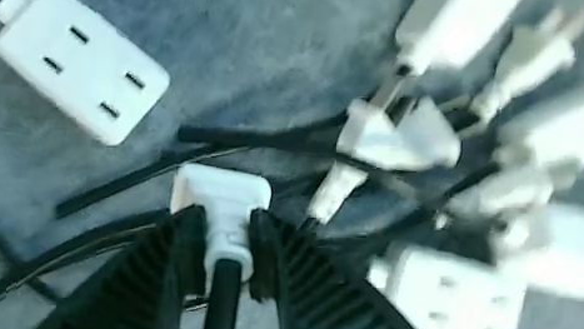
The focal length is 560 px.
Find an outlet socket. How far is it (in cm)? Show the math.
Location: (83, 63)
Edges: (42, 94), (104, 20)
Size in pixels = sqrt((104 - 42)**2 + (94 - 20)**2) = 97 px
Physical size ~ 2.9 cm
Depth = focal length * physical size / size in pixels = 560 * 2.9 / 97 = 16.7 cm
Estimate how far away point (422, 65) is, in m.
0.194
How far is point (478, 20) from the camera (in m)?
0.187
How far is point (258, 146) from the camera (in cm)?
19.9
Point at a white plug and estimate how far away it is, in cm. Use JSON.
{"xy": [220, 199], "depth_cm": 13.7}
